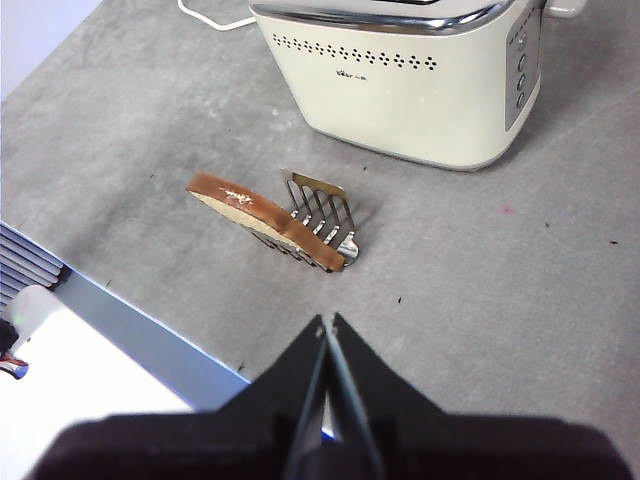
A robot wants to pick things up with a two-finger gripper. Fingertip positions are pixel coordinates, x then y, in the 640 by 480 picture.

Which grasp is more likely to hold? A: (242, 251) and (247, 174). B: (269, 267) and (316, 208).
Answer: A

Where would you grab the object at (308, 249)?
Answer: [[243, 237], [251, 187]]

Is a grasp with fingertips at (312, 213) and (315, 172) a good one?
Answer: Yes

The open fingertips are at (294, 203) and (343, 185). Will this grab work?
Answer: No

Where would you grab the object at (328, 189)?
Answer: [[309, 216], [326, 174]]

